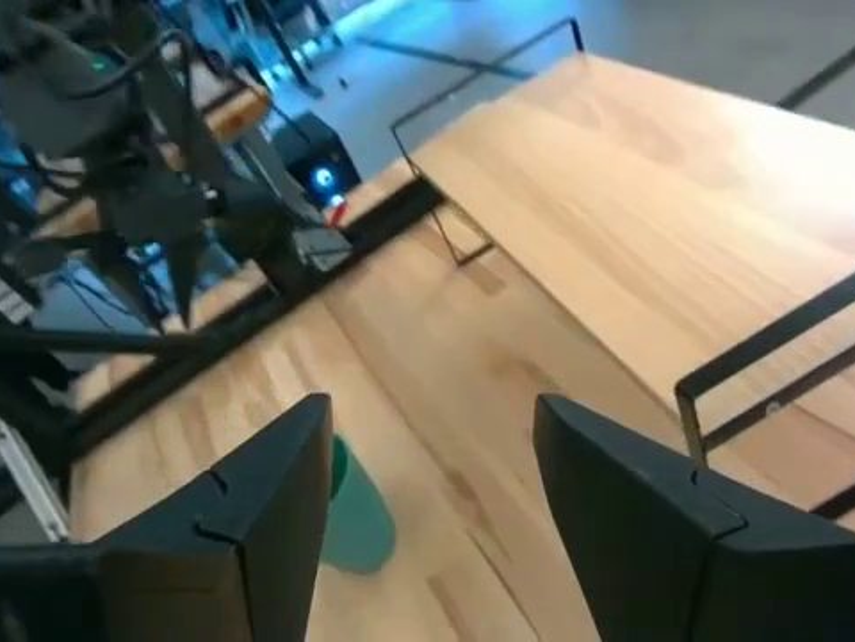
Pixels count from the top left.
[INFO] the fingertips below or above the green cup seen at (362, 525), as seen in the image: Above.
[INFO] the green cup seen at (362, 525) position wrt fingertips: Left: 1.3 in, down: 8.8 in, forward: 9.2 in.
